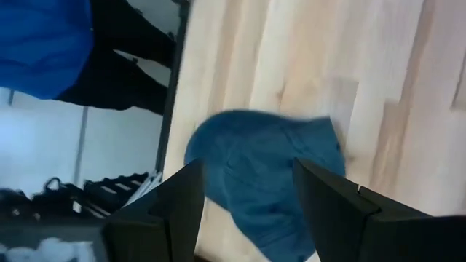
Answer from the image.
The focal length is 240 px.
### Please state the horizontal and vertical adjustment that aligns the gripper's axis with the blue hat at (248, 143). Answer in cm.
right by 1.0, down by 6.2

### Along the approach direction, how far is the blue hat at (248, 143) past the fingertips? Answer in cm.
17.1

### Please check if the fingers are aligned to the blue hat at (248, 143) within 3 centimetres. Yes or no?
No.

